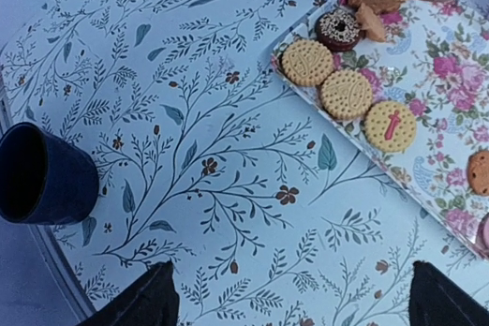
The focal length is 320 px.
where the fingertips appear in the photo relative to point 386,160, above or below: Below
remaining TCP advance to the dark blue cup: 3.9 in
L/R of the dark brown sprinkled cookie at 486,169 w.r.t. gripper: Right
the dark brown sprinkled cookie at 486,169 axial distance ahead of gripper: 6.0 in
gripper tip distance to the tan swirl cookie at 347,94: 8.3 in
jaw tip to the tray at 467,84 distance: 11.1 in
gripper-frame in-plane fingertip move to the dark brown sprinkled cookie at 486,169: Right: 7.1 in and down: 2.5 in
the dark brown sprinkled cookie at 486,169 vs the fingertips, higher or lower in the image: Higher
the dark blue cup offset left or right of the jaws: Left: 7.7 in
